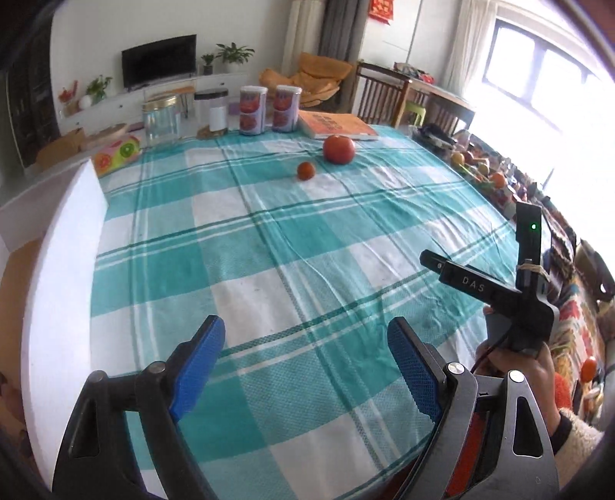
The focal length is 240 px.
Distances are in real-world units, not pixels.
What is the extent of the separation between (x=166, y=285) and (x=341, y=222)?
0.251 metres

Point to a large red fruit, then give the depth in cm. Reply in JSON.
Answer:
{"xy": [338, 149], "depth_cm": 43.1}

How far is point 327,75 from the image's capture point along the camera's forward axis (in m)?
1.806

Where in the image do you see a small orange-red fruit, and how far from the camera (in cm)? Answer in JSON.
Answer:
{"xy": [306, 170], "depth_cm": 38.9}

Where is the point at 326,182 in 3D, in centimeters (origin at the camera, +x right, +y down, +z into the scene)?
(3.9, -12.7, 40.4)

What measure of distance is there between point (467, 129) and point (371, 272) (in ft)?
10.430

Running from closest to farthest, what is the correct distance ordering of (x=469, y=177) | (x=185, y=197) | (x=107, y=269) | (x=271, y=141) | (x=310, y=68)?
(x=107, y=269) < (x=185, y=197) < (x=271, y=141) < (x=469, y=177) < (x=310, y=68)

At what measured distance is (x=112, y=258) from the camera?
0.242m

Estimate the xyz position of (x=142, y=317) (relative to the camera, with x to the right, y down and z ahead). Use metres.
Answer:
(-0.172, 0.067, 0.204)

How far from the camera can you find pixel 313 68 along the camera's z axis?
72.00 inches

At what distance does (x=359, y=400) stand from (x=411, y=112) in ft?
7.995

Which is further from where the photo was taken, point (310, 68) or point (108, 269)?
point (310, 68)

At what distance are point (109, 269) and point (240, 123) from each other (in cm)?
43.6

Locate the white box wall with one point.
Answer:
[65,269]

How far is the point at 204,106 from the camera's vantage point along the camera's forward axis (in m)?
0.428

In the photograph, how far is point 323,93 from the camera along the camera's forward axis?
5.109 ft

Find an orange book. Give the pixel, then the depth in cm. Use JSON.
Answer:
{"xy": [336, 125], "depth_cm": 56.6}

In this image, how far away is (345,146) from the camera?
1.404 ft

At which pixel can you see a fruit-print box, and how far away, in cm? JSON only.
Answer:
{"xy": [116, 154], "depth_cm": 35.8}

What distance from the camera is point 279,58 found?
209.4cm

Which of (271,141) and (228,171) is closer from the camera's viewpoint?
(228,171)

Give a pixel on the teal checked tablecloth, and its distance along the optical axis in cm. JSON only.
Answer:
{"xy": [269, 239], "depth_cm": 30.0}

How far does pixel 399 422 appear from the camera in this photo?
0.172 meters
